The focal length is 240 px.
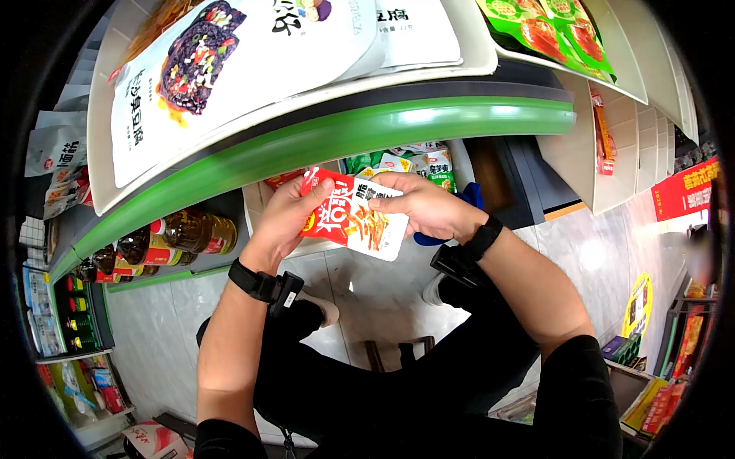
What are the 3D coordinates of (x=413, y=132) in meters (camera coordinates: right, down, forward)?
(0.040, -0.083, 0.186)

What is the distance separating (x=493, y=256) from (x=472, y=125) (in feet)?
0.498

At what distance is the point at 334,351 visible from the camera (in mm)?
717

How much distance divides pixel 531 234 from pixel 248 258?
2.980 feet

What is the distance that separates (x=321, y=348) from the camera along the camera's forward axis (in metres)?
0.722

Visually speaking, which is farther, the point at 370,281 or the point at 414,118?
the point at 370,281

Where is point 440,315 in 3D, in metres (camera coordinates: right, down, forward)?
(0.245, 0.287, 0.725)

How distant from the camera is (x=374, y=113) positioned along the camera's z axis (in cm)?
16.9

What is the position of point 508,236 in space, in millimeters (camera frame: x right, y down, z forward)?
(164, 8, 238)

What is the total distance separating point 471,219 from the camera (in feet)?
0.824

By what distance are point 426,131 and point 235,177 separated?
0.572 feet

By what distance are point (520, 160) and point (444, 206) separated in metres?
0.242

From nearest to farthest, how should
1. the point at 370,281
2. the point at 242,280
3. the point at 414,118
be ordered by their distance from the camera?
1. the point at 414,118
2. the point at 242,280
3. the point at 370,281

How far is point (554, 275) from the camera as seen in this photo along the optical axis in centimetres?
20.5

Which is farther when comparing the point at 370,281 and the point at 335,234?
the point at 370,281

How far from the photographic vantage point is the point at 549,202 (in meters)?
0.343

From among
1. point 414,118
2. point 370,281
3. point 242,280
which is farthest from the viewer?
point 370,281

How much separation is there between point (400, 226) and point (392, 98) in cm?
17.5

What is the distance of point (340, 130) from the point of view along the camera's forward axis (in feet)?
0.578

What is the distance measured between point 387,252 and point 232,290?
20.7 centimetres

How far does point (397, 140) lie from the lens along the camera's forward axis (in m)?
0.192

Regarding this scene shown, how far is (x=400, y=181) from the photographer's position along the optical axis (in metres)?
0.290
